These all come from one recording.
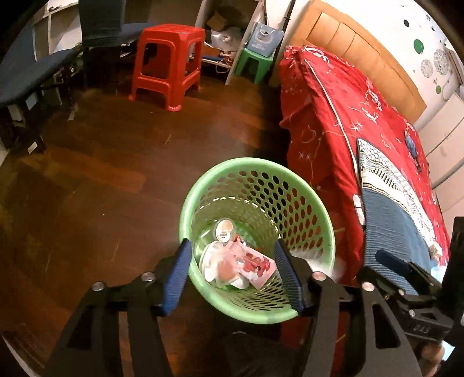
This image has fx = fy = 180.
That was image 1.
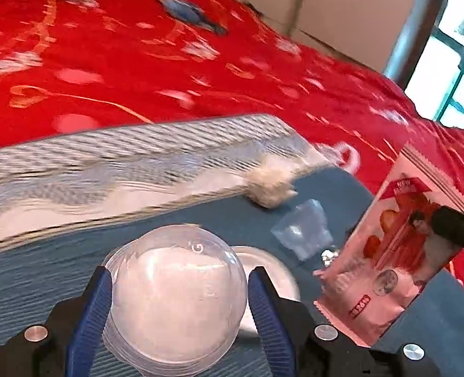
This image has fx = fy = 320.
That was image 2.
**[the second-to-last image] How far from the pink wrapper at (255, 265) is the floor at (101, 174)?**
689 mm

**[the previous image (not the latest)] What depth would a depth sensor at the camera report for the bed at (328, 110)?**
444 mm

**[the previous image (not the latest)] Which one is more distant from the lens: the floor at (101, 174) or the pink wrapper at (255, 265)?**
The floor

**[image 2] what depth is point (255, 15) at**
1597 mm

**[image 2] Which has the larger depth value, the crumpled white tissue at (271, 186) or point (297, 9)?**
Point (297, 9)

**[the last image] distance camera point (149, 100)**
540 mm

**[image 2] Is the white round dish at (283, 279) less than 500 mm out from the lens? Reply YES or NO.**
YES

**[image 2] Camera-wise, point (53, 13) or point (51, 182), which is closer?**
Point (51, 182)

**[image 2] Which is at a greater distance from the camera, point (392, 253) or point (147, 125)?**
Point (147, 125)

